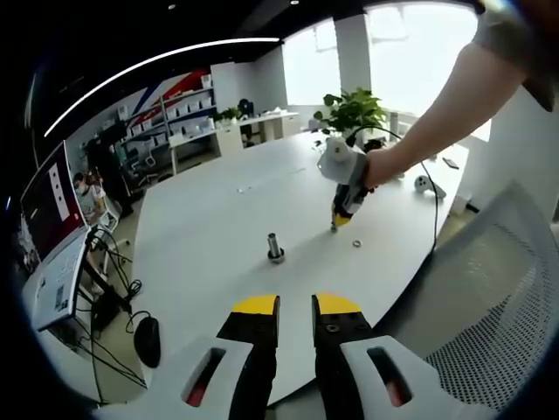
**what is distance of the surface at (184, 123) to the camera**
Roughly 4.22 m.

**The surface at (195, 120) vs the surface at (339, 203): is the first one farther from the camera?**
Yes.

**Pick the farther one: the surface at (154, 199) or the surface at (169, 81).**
My answer is the surface at (169, 81).

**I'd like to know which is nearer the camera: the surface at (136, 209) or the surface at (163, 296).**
It looks like the surface at (163, 296) is nearer.

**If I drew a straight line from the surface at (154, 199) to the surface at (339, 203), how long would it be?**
Best guess: 0.87 m.

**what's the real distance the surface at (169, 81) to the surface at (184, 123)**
roughly 1.64 m

